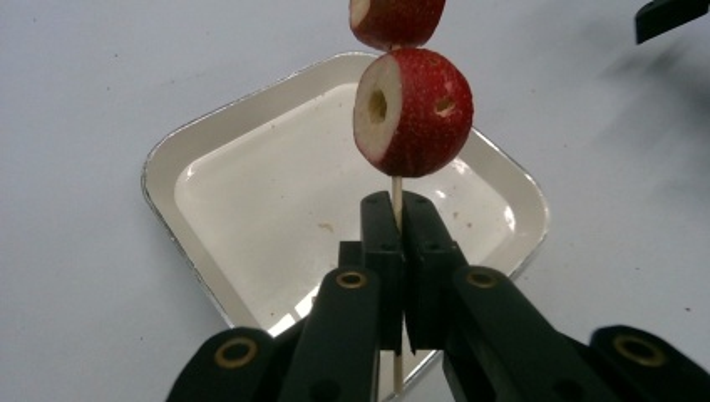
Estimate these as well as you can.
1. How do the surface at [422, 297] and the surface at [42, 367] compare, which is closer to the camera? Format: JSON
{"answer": "surface at [422, 297]"}
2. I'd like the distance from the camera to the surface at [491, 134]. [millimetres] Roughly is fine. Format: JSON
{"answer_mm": 219}
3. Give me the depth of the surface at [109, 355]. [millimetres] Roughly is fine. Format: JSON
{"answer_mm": 137}
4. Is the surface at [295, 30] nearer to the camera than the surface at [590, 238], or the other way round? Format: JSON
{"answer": "surface at [590, 238]"}
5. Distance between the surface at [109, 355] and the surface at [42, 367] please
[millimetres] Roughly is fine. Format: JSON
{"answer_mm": 22}
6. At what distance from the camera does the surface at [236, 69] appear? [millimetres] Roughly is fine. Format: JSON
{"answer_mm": 222}
